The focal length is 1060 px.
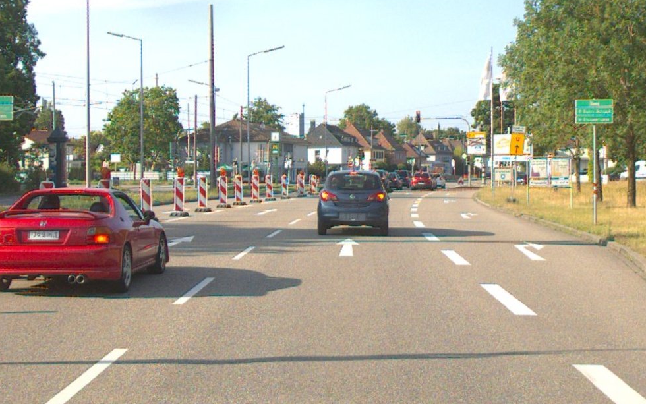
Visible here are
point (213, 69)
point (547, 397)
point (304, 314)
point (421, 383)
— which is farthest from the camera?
point (213, 69)

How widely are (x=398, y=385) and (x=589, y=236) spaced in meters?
17.8

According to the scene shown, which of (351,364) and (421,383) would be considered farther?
(351,364)

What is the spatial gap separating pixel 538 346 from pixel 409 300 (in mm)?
3159

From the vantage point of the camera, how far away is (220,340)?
9.58m

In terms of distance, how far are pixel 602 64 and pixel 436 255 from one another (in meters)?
21.1

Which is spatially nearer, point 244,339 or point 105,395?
point 105,395

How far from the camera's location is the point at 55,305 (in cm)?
1190

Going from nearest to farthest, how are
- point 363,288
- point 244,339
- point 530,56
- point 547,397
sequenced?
point 547,397 → point 244,339 → point 363,288 → point 530,56

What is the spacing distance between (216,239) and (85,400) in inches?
619

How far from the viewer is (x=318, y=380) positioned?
7826mm

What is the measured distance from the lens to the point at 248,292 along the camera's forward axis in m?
13.3

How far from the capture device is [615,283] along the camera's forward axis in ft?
48.3

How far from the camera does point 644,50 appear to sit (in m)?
40.8

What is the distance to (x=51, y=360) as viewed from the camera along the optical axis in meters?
8.53

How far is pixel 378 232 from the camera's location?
25077mm

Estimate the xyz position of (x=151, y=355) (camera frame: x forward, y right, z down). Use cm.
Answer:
(874, -139, 119)

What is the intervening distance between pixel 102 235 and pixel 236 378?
4.70 m

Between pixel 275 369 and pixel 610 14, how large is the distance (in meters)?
33.8

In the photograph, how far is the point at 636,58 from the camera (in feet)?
133

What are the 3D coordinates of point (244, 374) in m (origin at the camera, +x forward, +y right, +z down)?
(8.03, -0.58, 1.23)

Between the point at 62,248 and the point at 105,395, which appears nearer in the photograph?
the point at 105,395

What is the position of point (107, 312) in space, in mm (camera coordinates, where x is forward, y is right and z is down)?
(11292, -2267, 1102)
